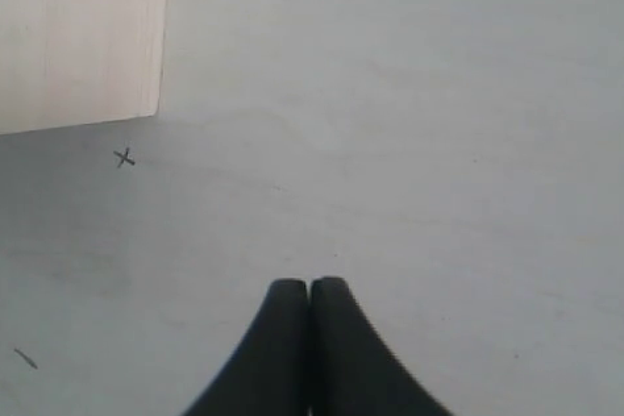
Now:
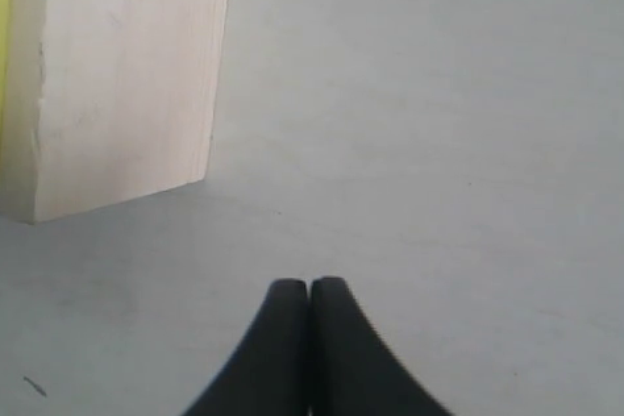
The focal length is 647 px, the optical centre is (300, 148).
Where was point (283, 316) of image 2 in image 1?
on the gripper
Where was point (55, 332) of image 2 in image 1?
[48, 304]
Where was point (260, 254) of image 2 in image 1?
[257, 230]
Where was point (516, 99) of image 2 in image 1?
[527, 76]
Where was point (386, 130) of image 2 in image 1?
[390, 106]
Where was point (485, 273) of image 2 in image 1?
[488, 254]
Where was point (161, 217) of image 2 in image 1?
[157, 191]
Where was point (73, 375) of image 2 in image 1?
[65, 348]
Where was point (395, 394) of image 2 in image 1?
on the gripper
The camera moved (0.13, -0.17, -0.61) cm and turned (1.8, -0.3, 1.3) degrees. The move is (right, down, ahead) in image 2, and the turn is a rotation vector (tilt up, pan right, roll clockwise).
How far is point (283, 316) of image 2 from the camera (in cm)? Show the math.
Match in image 1: it moves with the camera, so can't triangulate
Estimated depth ≈ 10.0 cm
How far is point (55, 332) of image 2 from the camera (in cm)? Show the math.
Match in image 1: (48, 304)
Lens distortion: small
Without the rotation = (48, 304) rotated by (-1.8, 0.3, -1.3) degrees = (54, 331)
Disparity in x = 54 - 55 = -1 px, too small to triangulate
Estimated depth ≈ 27.8 cm
